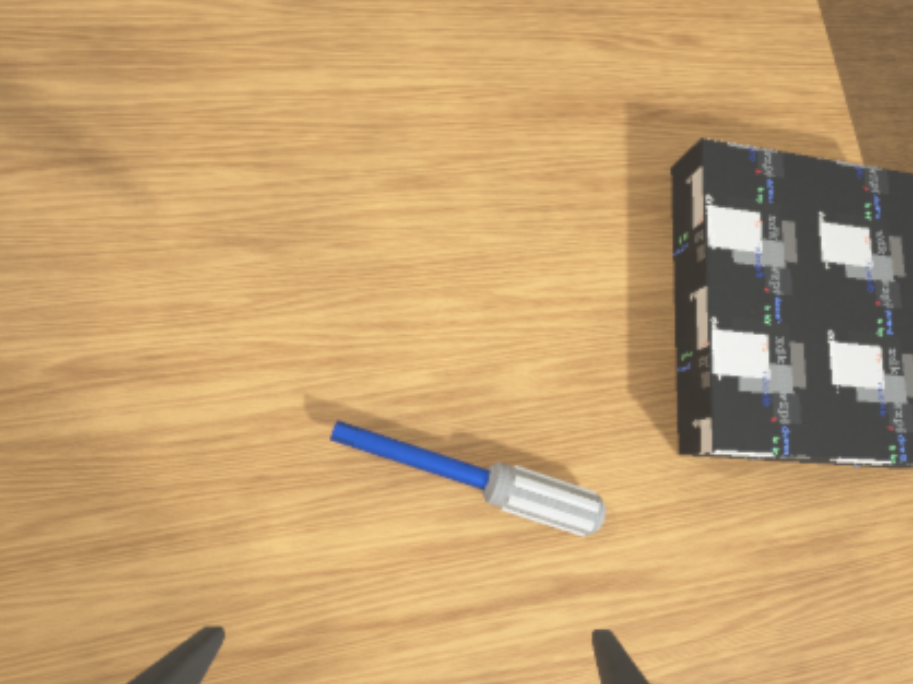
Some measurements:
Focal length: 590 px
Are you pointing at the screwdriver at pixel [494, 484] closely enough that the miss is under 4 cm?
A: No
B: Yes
B: Yes
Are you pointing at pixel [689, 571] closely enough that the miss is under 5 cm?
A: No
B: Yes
A: No
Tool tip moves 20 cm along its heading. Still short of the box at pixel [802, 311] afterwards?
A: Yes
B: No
B: No
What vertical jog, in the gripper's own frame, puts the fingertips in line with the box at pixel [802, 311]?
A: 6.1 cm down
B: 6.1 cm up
B: 6.1 cm up
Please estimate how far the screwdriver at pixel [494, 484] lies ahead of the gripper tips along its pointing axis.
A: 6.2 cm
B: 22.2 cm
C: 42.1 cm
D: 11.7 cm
D: 11.7 cm
